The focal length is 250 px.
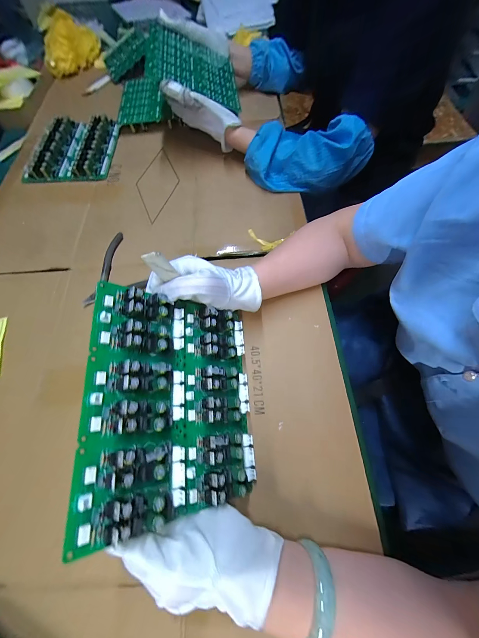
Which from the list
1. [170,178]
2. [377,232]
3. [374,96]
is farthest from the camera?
[374,96]

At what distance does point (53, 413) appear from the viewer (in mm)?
334

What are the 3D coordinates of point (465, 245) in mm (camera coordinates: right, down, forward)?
(210, -68, 230)

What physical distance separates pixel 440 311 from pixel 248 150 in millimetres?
420

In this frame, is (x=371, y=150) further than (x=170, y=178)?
No

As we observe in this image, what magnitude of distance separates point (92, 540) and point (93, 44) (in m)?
1.085

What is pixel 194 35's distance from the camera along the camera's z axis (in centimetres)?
52.3

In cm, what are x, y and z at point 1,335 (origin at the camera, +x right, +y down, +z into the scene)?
(-35.7, 2.4, 37.1)

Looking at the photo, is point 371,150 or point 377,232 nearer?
point 377,232

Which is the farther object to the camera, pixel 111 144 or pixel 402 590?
pixel 111 144

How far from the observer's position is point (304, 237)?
35.3cm

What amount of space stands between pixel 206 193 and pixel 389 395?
18.75 inches

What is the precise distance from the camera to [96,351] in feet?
0.707

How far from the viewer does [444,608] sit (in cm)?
20.7

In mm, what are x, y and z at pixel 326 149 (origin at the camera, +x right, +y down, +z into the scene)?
(150, -294, 430)

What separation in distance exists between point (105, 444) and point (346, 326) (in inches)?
15.80

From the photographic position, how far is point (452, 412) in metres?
0.277

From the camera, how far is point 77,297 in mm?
400

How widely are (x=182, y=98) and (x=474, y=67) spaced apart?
2195mm

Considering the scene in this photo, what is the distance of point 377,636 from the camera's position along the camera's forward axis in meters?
0.191

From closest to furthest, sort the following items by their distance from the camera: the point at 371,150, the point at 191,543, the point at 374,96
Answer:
the point at 191,543 < the point at 371,150 < the point at 374,96

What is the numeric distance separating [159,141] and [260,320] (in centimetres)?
51.5

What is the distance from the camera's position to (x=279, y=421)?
30.6 centimetres
